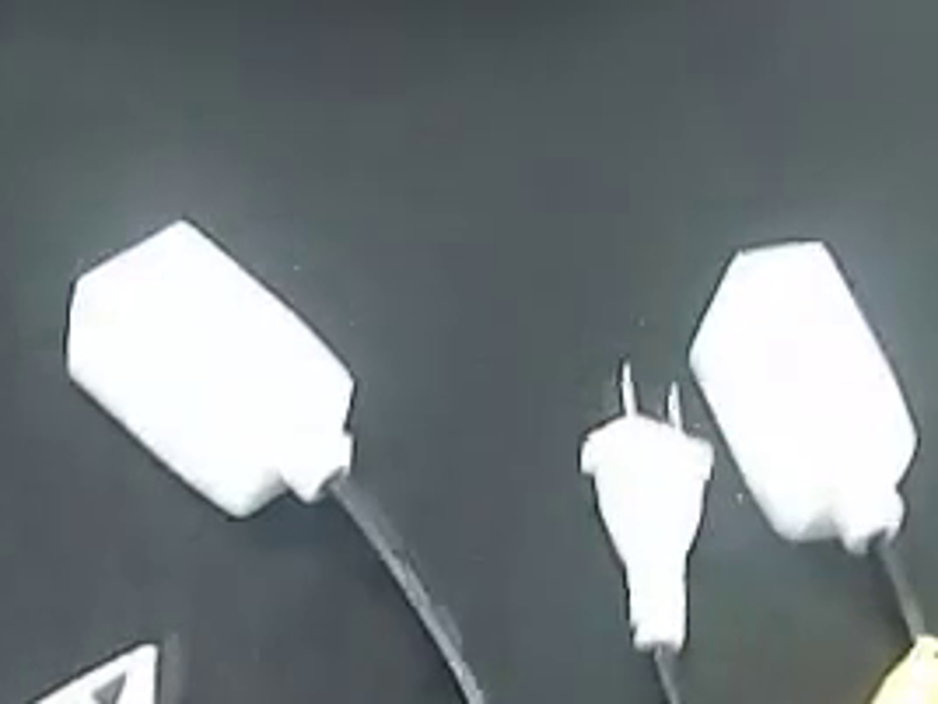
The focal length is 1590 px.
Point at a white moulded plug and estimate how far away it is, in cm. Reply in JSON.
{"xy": [789, 359], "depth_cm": 30.1}
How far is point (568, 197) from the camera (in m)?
0.353
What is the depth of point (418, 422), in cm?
30.6
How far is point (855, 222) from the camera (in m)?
0.365
